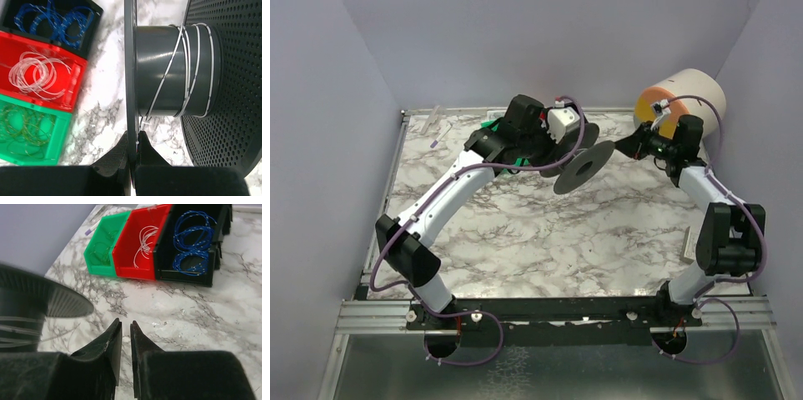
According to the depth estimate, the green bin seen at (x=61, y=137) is 38.6cm from the camera.
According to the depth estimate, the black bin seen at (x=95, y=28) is 39.4cm from the camera.
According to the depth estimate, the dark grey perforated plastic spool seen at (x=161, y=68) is 13.2cm from the camera.
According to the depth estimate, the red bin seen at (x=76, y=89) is 39.3cm from the camera.
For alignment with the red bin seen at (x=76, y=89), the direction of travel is left.
